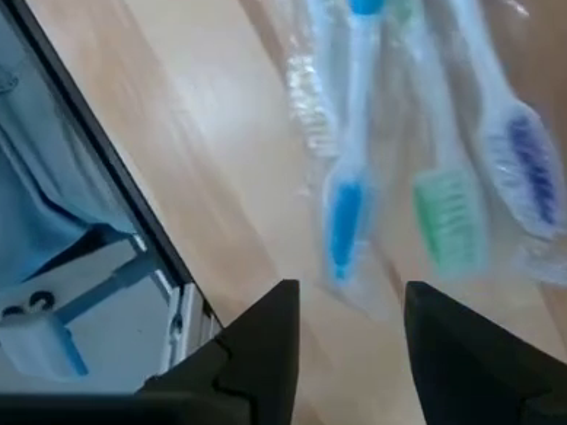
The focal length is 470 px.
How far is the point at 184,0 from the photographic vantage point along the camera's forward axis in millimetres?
148

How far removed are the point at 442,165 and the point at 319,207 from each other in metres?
0.045

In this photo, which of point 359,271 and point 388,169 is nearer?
point 388,169

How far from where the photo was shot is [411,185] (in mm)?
129

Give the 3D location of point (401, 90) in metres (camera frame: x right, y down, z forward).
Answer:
(0.030, -0.031, 0.119)

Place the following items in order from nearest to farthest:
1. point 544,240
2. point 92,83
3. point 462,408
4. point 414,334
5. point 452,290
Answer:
point 462,408
point 414,334
point 544,240
point 452,290
point 92,83

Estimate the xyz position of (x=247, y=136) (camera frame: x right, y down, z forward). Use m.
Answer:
(-0.012, -0.025, 0.157)

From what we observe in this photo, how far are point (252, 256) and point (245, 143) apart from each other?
0.047 meters

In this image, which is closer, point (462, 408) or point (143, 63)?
point (462, 408)

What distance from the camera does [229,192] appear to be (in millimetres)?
174

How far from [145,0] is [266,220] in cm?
8.3

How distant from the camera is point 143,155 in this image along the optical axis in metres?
0.194

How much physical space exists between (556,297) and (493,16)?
2.83 inches

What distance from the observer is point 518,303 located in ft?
0.414

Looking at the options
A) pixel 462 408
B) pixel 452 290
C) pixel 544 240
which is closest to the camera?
pixel 462 408

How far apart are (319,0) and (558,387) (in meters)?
0.102

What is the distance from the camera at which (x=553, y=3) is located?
93 mm

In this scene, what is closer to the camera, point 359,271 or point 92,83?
point 359,271

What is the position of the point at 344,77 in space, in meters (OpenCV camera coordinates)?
(0.016, -0.036, 0.126)

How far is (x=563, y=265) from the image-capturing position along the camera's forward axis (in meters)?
0.114

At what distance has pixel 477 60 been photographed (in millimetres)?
104

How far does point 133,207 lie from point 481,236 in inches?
6.09

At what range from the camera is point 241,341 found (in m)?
0.075
